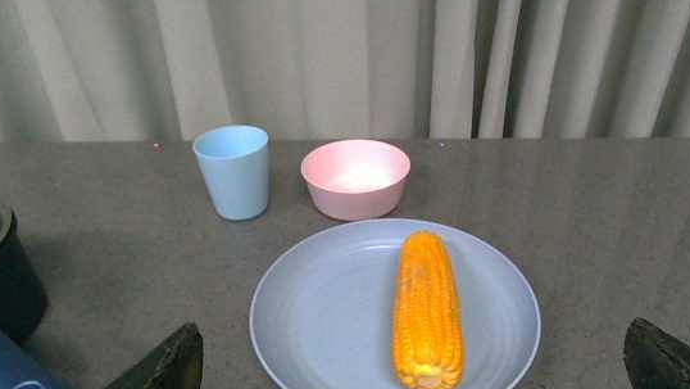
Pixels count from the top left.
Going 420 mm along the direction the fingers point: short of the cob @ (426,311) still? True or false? False.
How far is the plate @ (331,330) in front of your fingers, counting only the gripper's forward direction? 232 mm.
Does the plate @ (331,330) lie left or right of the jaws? Left.
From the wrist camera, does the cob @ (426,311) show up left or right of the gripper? Right.
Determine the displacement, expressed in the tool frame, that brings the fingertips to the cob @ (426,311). Right: 32 mm, down: 168 mm, forward: 206 mm.
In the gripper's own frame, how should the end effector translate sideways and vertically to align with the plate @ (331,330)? Left: 39 mm, down: 209 mm.
